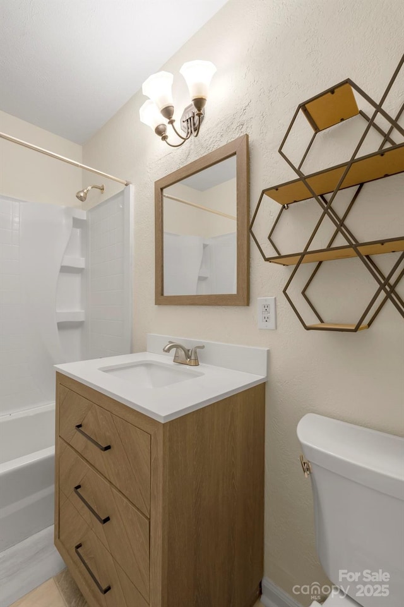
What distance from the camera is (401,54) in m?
0.77

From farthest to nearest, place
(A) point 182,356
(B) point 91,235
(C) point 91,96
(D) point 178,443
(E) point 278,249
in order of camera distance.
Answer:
(B) point 91,235 > (C) point 91,96 > (A) point 182,356 > (E) point 278,249 > (D) point 178,443

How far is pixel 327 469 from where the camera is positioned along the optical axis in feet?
2.37

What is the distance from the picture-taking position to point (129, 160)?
1.81m

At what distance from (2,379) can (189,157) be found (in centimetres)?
183

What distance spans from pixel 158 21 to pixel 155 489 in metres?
1.90

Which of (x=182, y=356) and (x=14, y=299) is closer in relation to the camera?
(x=182, y=356)

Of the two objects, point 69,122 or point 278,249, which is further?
point 69,122

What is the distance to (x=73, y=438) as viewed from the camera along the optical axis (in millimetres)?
1107

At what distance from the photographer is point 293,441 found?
1006 millimetres

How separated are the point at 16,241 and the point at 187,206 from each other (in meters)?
1.36

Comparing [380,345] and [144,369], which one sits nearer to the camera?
[380,345]

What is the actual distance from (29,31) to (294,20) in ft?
4.21

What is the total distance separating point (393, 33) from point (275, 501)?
1525mm

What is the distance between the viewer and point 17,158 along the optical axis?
80.4 inches

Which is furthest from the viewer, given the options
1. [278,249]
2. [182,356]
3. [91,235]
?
[91,235]

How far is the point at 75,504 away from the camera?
1092 millimetres

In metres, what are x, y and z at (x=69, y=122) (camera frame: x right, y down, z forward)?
(-0.96, -1.31, 2.06)

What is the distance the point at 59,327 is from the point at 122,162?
4.28 ft

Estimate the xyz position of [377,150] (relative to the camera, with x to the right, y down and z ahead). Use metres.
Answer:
(0.50, -0.43, 0.80)

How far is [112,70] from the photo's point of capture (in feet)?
5.26

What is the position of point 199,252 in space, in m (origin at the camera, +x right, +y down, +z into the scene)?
(-0.01, -0.24, 1.35)

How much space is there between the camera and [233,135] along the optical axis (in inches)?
46.6
